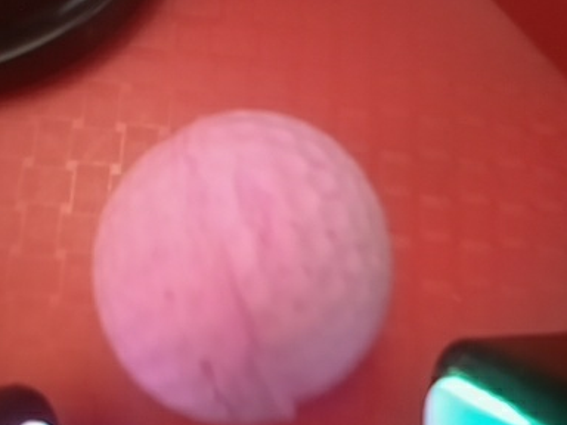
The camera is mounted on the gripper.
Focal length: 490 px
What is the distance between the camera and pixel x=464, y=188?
about 9.8 cm
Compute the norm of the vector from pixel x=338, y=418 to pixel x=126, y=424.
about 3.7 cm
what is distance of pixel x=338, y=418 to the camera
about 8.4 cm
